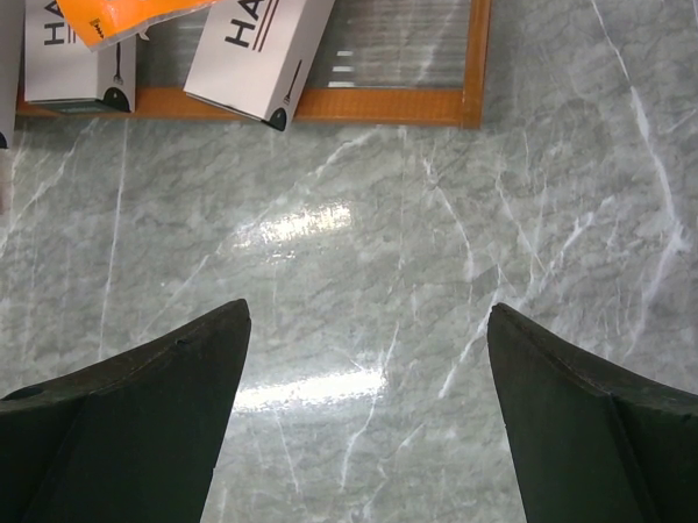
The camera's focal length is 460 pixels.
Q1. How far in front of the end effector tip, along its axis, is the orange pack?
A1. 5.9cm

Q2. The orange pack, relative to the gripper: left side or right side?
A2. left

